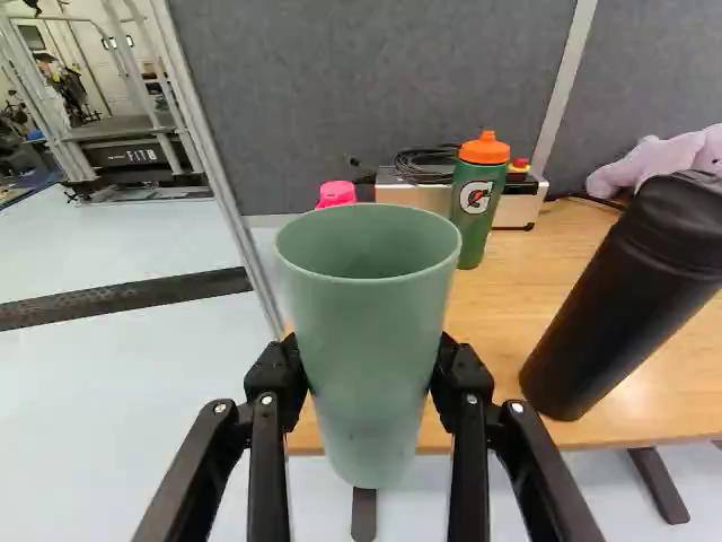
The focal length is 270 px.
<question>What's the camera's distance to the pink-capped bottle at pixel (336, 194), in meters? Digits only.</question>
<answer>0.358</answer>
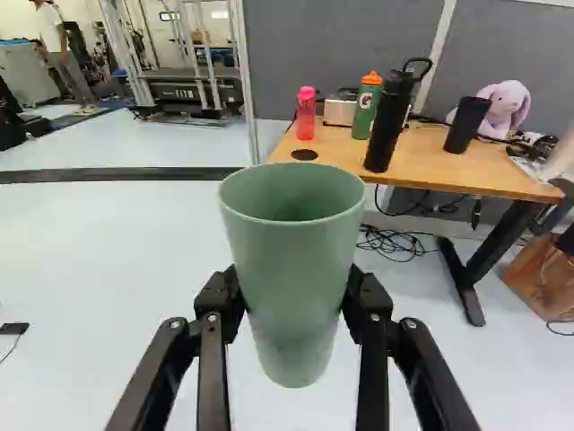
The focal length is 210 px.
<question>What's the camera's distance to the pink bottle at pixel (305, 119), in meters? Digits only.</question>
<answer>0.775</answer>
